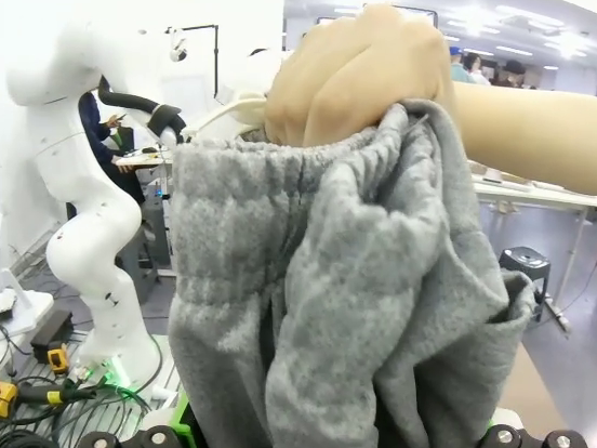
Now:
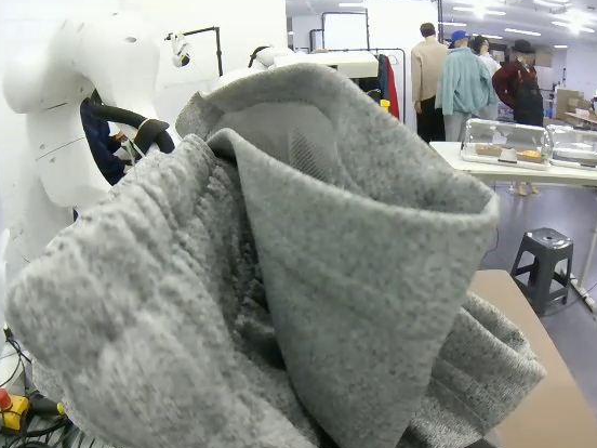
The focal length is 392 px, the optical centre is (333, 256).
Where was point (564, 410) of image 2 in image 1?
[539, 420]
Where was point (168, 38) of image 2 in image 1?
[167, 32]
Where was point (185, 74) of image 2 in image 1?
[181, 69]
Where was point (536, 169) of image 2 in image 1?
[520, 190]
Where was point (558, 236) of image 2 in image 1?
[536, 256]
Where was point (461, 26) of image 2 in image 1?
[454, 41]
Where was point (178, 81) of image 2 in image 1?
[175, 76]
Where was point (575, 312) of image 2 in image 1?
[549, 330]
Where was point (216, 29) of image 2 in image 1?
[215, 27]
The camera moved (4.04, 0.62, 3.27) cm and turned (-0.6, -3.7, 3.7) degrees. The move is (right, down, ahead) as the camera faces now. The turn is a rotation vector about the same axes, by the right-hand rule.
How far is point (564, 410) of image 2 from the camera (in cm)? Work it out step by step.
Same point in image 1: (539, 420)
Lens distortion: too large to triangulate
Depth by eye ≈ 49.3 cm
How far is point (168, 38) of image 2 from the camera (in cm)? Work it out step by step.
Same point in image 1: (167, 32)
Lens distortion: too large to triangulate
Depth by eye ≈ 208.6 cm
